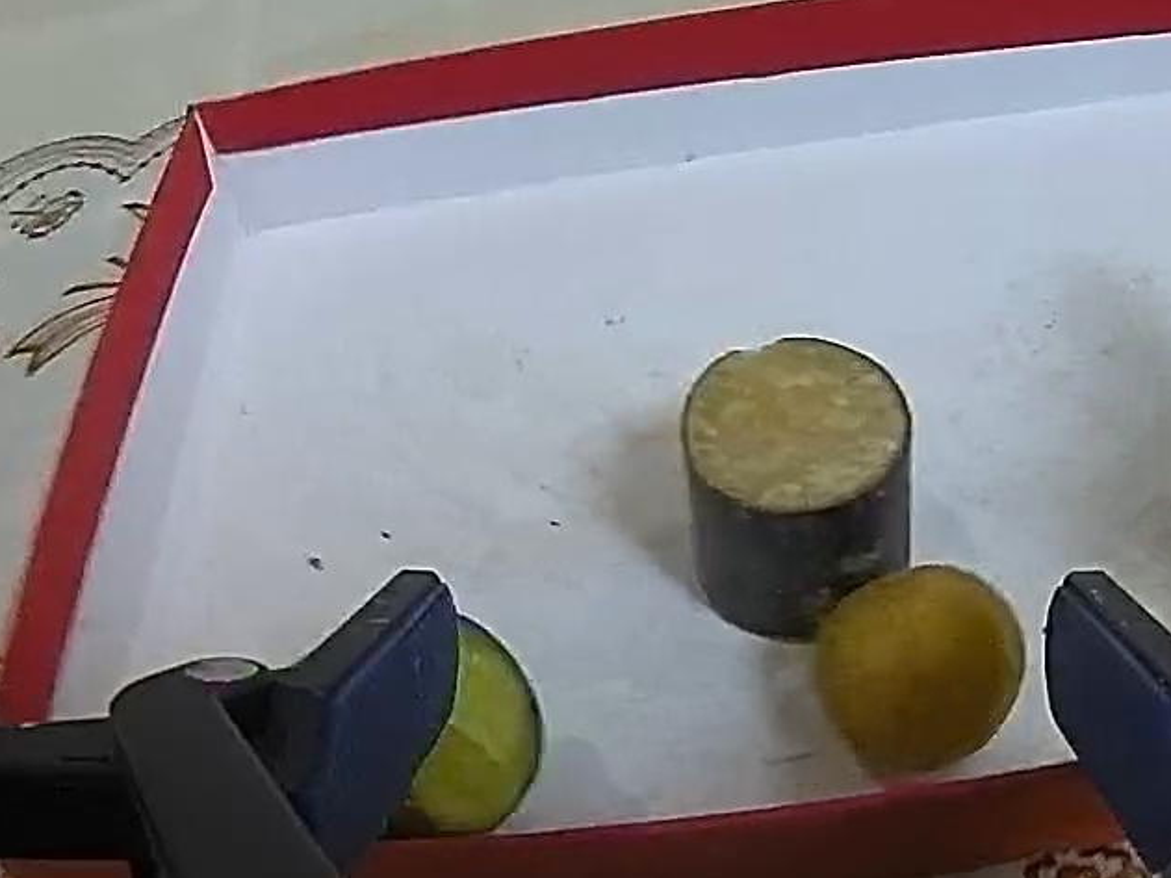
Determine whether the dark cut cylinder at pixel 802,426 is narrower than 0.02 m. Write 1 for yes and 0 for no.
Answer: 0
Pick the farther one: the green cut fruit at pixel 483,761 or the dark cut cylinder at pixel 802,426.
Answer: dark cut cylinder
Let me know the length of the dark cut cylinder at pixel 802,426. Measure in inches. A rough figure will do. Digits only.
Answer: 2
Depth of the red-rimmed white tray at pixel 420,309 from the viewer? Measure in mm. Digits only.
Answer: 285
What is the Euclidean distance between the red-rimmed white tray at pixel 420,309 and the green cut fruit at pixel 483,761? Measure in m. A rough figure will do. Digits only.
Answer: 0.13
